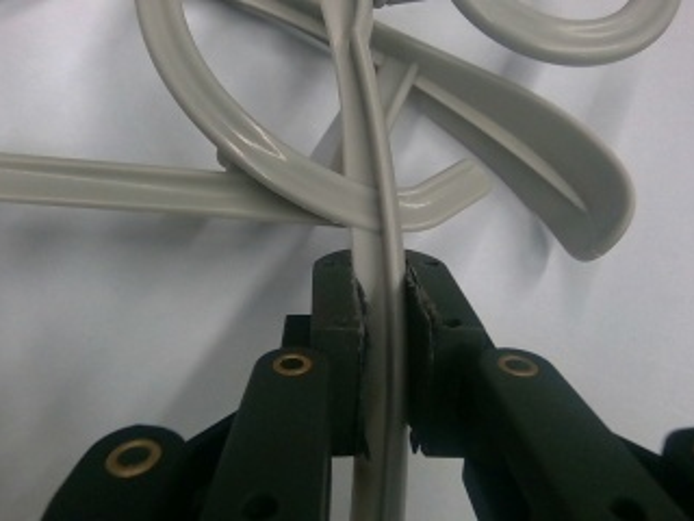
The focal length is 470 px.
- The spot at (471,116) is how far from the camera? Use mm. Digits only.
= 132
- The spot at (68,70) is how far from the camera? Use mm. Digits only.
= 125
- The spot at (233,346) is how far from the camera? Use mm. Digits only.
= 111
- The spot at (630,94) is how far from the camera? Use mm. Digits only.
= 164
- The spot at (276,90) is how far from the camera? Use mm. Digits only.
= 136
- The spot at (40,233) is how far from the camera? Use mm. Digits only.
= 110
